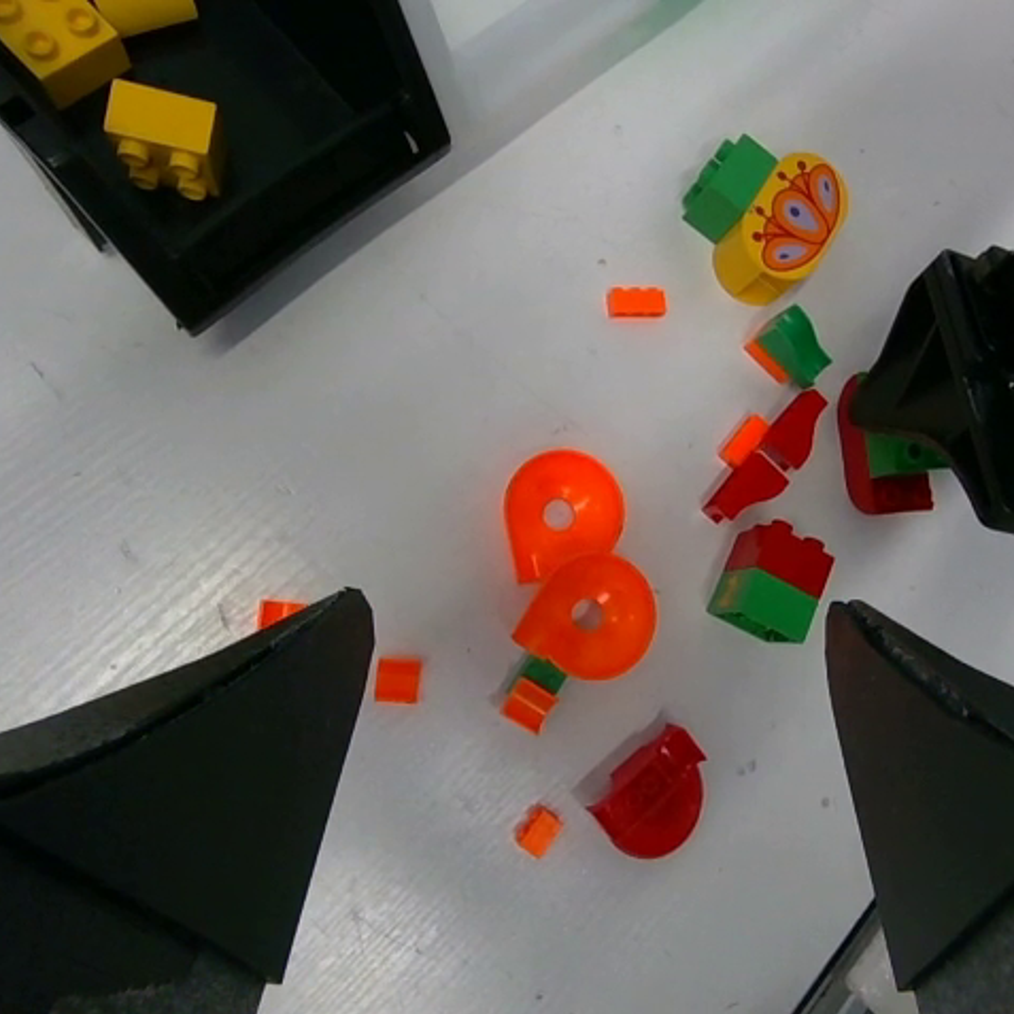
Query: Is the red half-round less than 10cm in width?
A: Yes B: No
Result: A
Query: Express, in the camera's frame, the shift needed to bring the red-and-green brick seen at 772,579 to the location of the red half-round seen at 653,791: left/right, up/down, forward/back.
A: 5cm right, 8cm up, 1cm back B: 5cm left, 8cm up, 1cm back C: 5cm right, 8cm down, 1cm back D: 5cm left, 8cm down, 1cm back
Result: D
